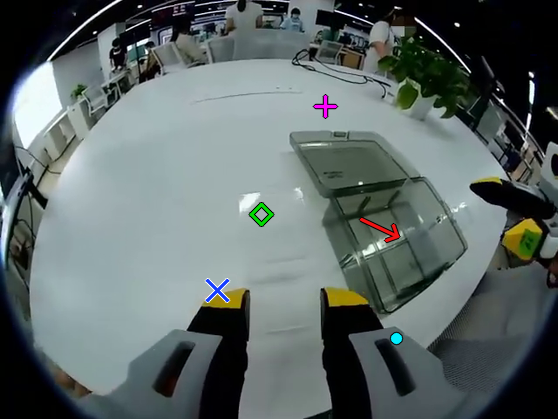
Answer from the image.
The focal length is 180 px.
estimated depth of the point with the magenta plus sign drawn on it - 38 centimeters
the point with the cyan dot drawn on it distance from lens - 5 centimeters
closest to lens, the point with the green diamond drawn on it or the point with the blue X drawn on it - The point with the blue X drawn on it
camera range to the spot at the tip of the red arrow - 19 centimeters
